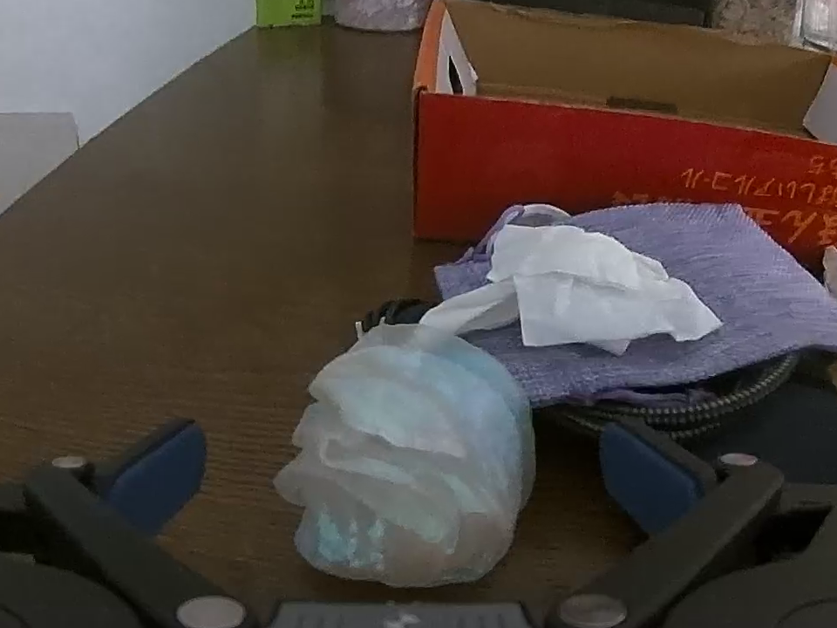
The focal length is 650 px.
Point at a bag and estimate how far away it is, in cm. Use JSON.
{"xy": [410, 463], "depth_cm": 13.1}
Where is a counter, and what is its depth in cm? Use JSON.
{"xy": [148, 271], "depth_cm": 27.9}
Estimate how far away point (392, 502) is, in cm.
13.0
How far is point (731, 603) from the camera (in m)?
0.056
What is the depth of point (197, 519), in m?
0.174
